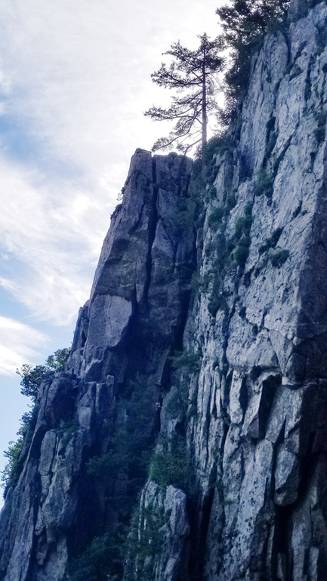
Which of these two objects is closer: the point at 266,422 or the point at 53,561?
the point at 266,422

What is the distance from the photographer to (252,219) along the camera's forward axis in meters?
33.9

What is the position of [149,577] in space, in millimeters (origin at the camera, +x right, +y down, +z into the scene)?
(-632, 13364, 28615)

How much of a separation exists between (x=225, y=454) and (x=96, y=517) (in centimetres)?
1108

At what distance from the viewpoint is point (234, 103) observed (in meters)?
46.1

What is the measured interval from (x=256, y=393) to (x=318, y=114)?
13.6 m

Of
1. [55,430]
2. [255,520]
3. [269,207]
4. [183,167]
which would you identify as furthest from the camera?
[183,167]

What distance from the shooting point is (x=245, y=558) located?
81.3 ft

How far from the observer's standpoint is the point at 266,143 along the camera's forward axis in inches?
1402

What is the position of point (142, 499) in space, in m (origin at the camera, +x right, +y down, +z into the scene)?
(-1.13, 11.22, 33.07)

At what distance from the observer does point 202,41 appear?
5069 cm

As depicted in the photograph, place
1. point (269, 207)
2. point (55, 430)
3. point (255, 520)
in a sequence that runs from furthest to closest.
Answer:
point (55, 430)
point (269, 207)
point (255, 520)

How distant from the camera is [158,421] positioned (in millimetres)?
38473

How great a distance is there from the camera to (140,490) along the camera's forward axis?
3565 centimetres

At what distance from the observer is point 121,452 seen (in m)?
36.6

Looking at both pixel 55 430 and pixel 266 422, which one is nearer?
pixel 266 422

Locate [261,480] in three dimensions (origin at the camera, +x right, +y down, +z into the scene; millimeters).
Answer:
(4054, 7854, 25654)

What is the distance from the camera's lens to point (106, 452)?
37200 millimetres

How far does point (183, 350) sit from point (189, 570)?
49.4 ft

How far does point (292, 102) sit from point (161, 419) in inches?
766

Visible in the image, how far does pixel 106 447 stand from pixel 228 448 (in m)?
10.9

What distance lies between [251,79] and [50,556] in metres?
32.0

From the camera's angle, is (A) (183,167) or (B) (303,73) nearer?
(B) (303,73)
